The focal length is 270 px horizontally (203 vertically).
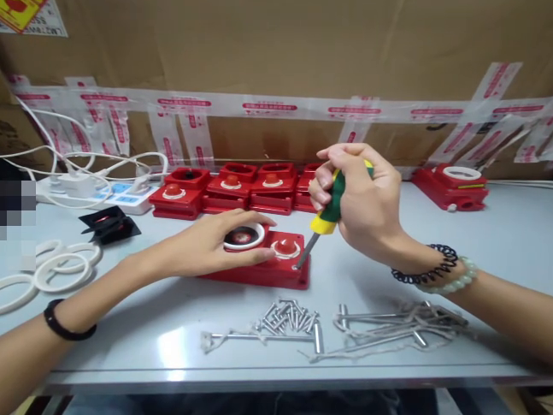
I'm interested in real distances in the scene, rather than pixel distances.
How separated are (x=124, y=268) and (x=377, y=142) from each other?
1.463ft

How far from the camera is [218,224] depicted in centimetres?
27.7

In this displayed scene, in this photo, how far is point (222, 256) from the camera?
0.259 metres

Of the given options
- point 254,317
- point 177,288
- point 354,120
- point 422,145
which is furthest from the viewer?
point 422,145

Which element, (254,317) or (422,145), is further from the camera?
(422,145)

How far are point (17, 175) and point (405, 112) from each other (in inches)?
26.62

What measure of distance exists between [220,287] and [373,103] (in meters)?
0.399

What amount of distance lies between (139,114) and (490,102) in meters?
0.556

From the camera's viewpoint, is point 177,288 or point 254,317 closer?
point 254,317

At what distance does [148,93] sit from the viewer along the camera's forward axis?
0.385 metres

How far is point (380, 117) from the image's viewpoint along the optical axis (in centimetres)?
41.6

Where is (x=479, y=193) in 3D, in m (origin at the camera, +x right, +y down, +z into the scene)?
(0.334, -0.032, 0.454)

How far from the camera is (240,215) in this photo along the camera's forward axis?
0.295m

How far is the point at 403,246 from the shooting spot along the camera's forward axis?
204mm

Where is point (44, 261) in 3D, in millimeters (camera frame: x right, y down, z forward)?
(-271, 82, 316)

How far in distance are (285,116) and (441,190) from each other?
0.311m

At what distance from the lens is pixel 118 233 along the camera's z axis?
380mm

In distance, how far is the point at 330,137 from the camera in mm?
451

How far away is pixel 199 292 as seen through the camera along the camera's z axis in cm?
30.3

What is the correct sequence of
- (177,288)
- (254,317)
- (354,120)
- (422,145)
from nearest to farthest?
(254,317), (177,288), (354,120), (422,145)

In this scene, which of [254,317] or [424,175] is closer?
[254,317]

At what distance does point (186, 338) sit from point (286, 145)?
1.242ft

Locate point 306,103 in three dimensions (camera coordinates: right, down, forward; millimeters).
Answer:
(45, -209, 395)
